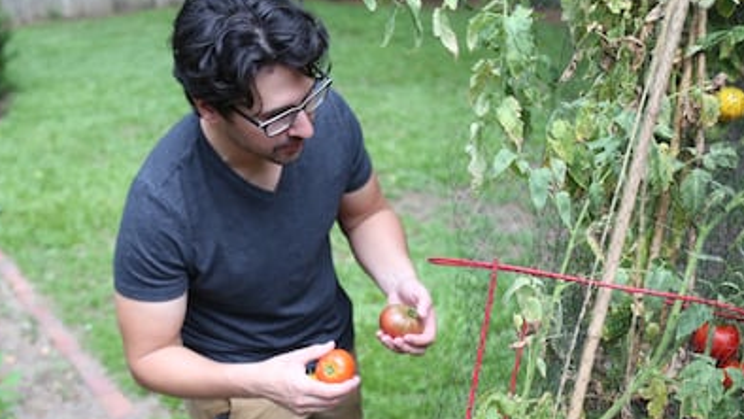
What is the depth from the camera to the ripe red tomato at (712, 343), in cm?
151.5
